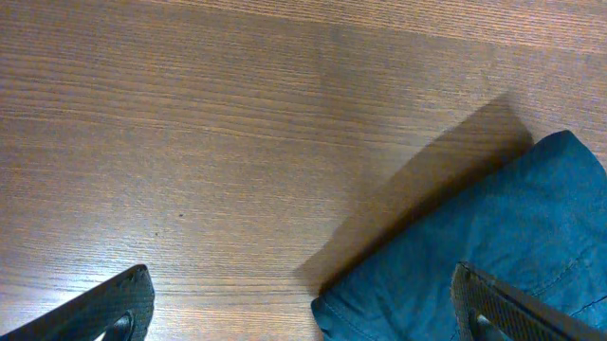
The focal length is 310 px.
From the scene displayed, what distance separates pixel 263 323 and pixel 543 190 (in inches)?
11.37

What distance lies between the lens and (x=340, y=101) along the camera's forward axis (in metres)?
0.279

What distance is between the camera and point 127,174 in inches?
10.91

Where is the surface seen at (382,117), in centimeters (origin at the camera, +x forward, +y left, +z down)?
(28.5, -7.2, -4.9)

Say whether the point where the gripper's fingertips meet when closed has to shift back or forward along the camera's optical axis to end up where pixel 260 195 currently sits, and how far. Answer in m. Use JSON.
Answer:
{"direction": "forward", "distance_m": 0.195}

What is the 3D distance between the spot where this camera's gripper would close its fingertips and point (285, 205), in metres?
0.199

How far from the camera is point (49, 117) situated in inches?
10.36

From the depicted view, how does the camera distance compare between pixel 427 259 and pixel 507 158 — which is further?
pixel 507 158

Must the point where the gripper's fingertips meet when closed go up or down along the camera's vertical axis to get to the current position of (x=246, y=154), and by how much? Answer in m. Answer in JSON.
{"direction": "up", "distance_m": 0.049}

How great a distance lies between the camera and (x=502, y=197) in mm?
263

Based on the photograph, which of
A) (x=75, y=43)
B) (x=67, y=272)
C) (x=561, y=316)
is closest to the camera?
(x=561, y=316)

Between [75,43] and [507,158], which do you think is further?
[507,158]

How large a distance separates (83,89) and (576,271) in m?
0.456

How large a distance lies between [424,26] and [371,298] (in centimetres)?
25.0

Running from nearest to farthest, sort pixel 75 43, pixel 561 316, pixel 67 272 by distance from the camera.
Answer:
pixel 561 316 < pixel 75 43 < pixel 67 272

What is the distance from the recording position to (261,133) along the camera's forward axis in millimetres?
279

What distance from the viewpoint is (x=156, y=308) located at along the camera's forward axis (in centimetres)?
30.4

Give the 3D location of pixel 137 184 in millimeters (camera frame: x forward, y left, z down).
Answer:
(279, 153, 12)

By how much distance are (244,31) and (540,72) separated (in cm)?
27.6

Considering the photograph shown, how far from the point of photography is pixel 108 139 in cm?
27.0

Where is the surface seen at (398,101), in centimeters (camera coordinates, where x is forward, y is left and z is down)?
(28.3, -8.6, -6.4)

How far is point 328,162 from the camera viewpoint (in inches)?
11.37

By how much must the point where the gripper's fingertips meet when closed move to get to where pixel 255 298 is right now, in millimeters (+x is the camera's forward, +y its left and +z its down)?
(214, 49, 95)

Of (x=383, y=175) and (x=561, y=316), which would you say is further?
(x=383, y=175)

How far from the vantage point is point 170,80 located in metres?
0.265

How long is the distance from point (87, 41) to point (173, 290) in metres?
0.237

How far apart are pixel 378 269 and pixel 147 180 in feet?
0.740
